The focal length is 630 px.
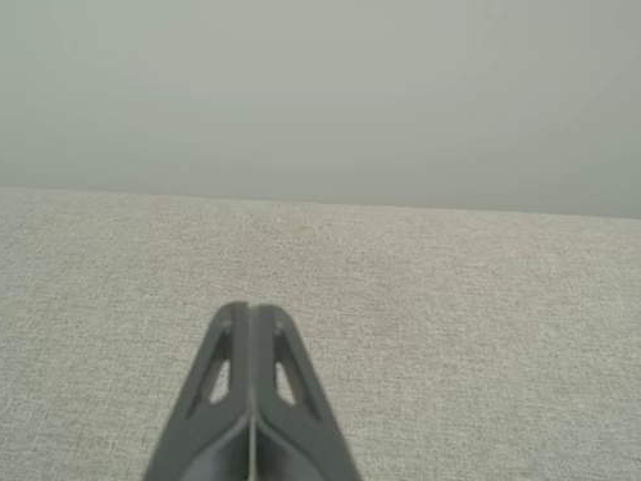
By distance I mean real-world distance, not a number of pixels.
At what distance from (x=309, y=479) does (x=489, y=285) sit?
32.6 centimetres

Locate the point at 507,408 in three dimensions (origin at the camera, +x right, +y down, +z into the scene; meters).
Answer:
(0.083, 0.076, 0.295)

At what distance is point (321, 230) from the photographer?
434mm

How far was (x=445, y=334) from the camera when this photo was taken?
1.105 ft

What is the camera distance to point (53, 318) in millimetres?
315

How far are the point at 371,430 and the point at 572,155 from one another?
1.581 ft

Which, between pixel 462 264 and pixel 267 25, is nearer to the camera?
pixel 462 264

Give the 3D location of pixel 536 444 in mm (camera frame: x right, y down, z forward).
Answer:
(91, 87, 279)

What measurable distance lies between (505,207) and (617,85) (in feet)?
0.50

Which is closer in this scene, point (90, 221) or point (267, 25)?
point (90, 221)

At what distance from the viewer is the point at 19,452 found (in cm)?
24.3

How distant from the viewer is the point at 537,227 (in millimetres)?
467

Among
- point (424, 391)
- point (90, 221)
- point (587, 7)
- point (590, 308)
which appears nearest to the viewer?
point (424, 391)

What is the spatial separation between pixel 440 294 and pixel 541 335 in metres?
0.06

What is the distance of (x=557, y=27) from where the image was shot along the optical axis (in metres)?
0.60

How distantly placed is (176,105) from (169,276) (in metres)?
0.34

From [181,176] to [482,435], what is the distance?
0.50 meters

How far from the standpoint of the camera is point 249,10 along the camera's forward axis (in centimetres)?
60.0

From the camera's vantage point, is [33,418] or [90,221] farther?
[90,221]

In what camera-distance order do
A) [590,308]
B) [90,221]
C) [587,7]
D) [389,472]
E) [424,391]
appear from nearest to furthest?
[389,472] → [424,391] → [590,308] → [90,221] → [587,7]

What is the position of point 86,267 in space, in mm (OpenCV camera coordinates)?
(-140, 16, 362)

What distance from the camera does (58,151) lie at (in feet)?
2.26

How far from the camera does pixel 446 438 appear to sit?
0.906ft
